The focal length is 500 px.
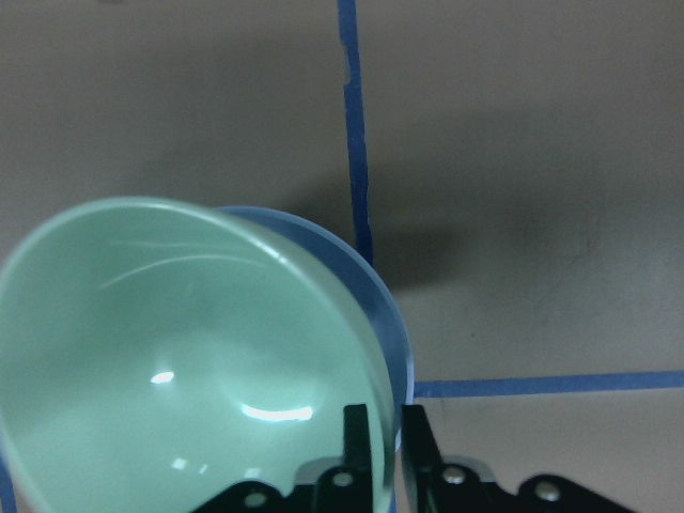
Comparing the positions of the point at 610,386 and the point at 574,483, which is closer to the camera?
the point at 574,483

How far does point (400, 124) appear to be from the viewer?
27.3 cm

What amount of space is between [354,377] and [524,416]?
0.155m

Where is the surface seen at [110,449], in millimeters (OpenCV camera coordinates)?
(-84, 69, 178)

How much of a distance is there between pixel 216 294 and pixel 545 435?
21.2cm

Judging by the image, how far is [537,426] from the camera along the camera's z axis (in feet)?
0.943

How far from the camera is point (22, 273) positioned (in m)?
0.152

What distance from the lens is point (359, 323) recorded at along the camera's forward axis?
19.4 cm

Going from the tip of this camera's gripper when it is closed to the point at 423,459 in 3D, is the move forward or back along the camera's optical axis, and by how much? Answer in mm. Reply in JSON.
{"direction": "back", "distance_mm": 36}

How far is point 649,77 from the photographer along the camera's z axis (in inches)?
10.36

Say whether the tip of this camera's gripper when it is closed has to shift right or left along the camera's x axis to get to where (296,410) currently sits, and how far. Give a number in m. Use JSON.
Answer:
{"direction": "left", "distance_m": 0.032}

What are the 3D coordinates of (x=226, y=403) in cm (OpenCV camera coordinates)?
(-4.8, 5.8, 20.0)

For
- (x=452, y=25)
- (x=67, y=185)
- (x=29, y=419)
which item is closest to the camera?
(x=29, y=419)

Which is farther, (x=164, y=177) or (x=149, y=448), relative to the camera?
(x=164, y=177)

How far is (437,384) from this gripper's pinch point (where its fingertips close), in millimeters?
136

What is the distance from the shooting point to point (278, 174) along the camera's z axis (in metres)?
0.280

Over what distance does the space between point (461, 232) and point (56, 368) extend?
203mm

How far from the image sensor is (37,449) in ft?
0.538

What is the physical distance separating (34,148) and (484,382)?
0.294m

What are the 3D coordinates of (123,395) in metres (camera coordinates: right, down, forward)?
(-0.083, 0.051, 0.185)

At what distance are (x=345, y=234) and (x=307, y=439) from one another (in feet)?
0.404

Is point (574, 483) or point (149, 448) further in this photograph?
point (149, 448)

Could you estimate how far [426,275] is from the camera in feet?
0.924

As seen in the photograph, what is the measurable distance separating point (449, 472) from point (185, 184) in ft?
0.740

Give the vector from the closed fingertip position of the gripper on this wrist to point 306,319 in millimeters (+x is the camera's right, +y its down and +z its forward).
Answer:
(-27, -35, 27)

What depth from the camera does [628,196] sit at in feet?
0.888

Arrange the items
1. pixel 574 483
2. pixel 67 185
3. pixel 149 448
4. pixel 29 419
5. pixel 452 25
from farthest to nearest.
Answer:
pixel 67 185
pixel 452 25
pixel 149 448
pixel 29 419
pixel 574 483
